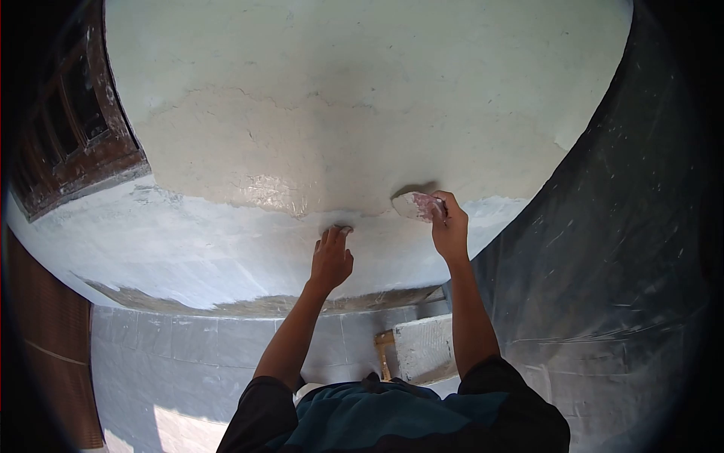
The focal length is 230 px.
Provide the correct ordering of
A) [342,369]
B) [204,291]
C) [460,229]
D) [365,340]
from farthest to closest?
[365,340]
[342,369]
[204,291]
[460,229]

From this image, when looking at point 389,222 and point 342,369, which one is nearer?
point 389,222

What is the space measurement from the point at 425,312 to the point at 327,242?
113.9 centimetres

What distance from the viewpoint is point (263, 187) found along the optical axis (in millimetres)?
376

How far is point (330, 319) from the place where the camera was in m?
1.311

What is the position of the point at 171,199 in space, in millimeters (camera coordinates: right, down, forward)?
(-376, -65, 339)

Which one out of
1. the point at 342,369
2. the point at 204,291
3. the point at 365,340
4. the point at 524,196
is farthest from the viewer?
the point at 365,340

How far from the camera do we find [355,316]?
1347 mm

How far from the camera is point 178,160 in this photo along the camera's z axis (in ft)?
0.903

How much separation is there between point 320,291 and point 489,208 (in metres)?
0.464

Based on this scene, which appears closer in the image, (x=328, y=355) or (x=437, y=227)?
(x=437, y=227)

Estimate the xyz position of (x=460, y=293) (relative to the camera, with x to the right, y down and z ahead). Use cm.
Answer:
(18.0, 11.1, 38.4)

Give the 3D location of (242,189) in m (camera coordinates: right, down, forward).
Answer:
(-0.212, -0.076, 0.370)

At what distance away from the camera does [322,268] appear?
46.6 cm

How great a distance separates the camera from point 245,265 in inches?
24.33

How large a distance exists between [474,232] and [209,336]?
5.112 ft

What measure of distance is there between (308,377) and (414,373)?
2.098 feet

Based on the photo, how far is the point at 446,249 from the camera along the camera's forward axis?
38.4 centimetres

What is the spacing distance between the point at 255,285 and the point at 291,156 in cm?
60.6

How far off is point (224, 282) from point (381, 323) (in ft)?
3.121

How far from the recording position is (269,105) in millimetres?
252

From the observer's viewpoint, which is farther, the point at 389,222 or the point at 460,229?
the point at 389,222

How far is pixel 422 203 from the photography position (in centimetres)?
42.6
